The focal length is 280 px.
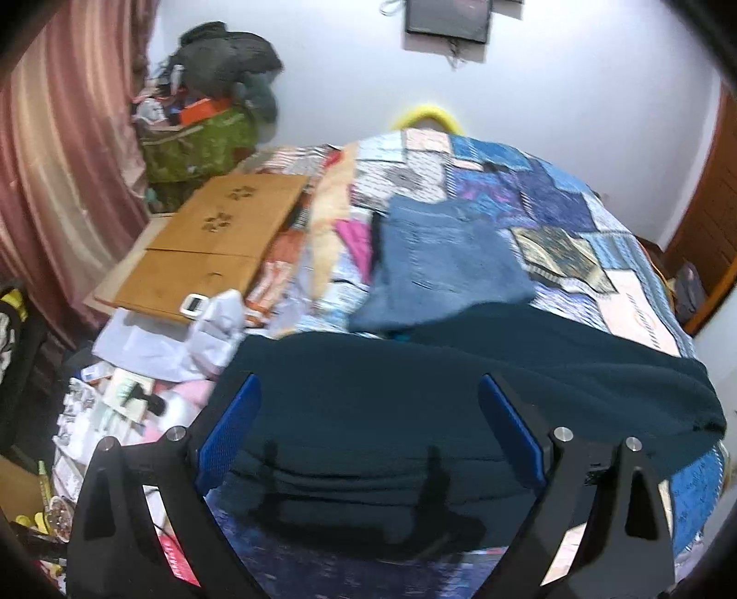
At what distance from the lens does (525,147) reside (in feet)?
4.179

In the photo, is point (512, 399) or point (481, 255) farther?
point (481, 255)

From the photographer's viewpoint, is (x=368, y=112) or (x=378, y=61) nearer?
(x=378, y=61)

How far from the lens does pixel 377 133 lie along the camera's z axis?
1380 mm

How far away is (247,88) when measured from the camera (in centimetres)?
104.6

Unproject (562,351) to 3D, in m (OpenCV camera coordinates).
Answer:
(0.199, 0.057, 0.242)

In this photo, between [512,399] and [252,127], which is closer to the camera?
[512,399]

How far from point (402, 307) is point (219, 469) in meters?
0.311

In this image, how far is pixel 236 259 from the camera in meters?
0.492

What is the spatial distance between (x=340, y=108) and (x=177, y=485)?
1639mm

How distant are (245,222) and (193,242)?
0.414 ft

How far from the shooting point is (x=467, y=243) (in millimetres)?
428

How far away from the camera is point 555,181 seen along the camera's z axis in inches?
24.39

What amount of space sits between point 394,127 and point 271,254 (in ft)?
3.914

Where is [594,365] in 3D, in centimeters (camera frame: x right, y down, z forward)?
(23.7, 7.2, 22.4)

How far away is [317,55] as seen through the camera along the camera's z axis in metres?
1.048

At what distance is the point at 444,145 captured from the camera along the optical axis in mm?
687

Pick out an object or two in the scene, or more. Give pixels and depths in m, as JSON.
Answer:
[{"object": "wooden board", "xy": [217, 244], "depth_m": 0.516}, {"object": "patchwork bed cover", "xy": [553, 217], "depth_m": 0.570}]
